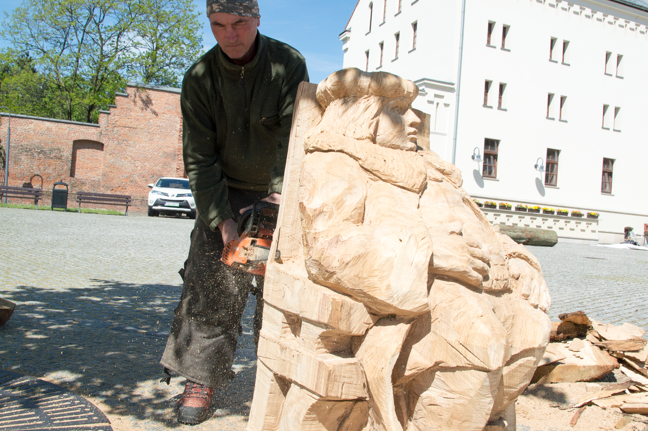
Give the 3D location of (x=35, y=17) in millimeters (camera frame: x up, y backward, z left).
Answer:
(10483, -29656, 15245)

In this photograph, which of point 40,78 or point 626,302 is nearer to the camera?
point 626,302

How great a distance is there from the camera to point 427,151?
237 cm

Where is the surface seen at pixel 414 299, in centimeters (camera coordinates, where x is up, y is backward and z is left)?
(-24, -158, -25)

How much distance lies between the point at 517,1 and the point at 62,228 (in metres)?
17.9

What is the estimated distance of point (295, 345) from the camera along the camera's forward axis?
6.05 ft

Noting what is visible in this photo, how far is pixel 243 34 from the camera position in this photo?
2507 millimetres

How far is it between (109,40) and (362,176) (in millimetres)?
31642

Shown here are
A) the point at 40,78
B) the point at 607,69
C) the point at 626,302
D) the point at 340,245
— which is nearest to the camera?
the point at 340,245

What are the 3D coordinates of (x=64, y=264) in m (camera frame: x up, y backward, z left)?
(-0.64, -7.40, 3.40)

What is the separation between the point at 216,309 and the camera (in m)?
3.01

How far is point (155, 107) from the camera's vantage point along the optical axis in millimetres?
23689

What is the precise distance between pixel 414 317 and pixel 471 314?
172 mm

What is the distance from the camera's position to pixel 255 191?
3.10m

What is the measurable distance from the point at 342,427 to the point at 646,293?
25.8 feet

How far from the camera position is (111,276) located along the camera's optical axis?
6.80 metres

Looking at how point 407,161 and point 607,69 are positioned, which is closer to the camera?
point 407,161

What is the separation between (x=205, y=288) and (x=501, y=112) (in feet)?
66.0

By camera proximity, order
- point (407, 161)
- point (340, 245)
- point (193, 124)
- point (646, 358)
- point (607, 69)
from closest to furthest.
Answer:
point (340, 245) < point (407, 161) < point (193, 124) < point (646, 358) < point (607, 69)

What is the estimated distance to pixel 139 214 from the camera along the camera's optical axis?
20.1 meters

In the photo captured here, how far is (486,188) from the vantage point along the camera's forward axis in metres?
21.0

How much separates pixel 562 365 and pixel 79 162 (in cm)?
2399
